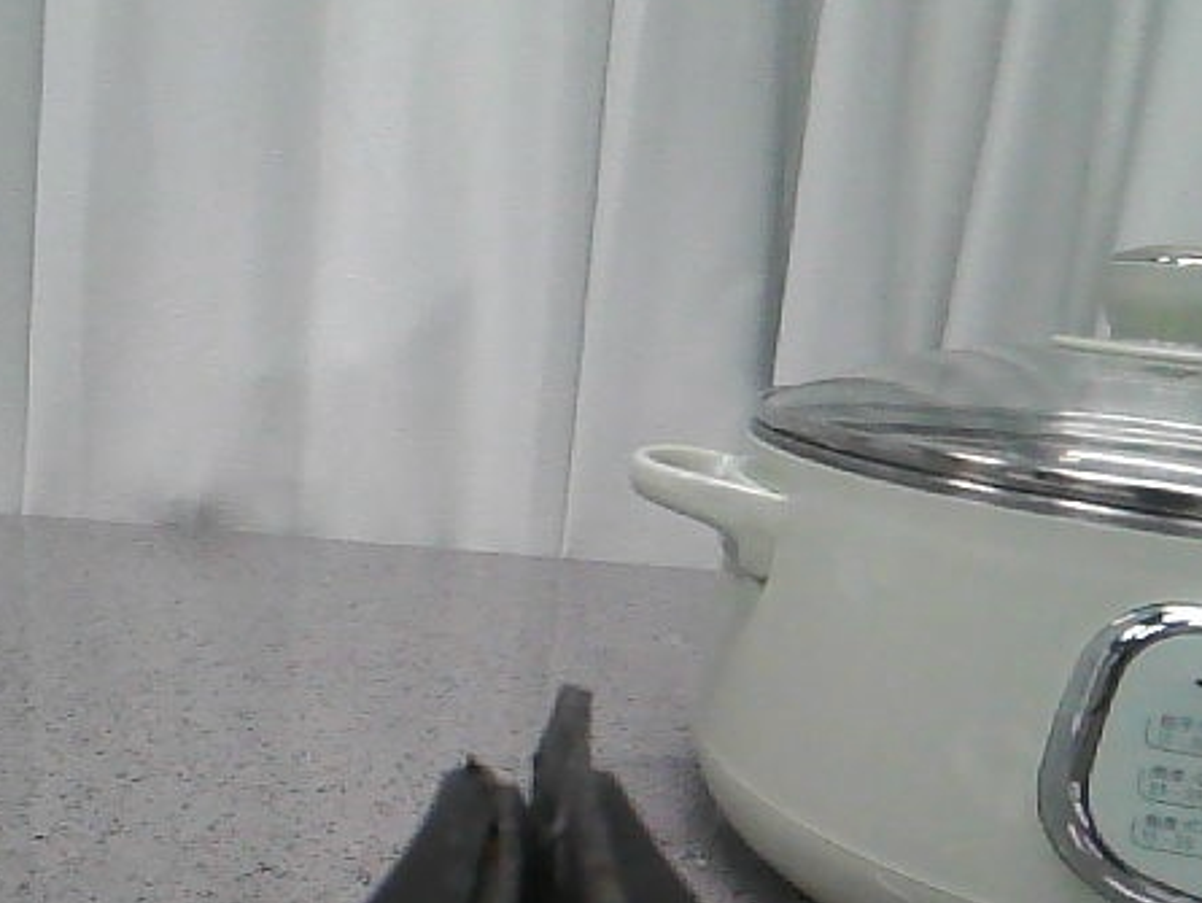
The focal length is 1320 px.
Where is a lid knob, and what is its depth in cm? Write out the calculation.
Location: (1168, 292)
Endpoints: (1183, 343), (1194, 250)
Span in pixels = sqrt((1194 - 1183)^2 + (343 - 250)^2) = 94 px
Physical span: about 2.6 cm
Distance = focal length * physical span / span in pixels = 1320 * 2.6 / 94 = 36.5 cm
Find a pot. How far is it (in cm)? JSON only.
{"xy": [1055, 710], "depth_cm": 30.3}
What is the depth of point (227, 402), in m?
0.77
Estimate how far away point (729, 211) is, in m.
0.76
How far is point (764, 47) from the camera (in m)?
0.74
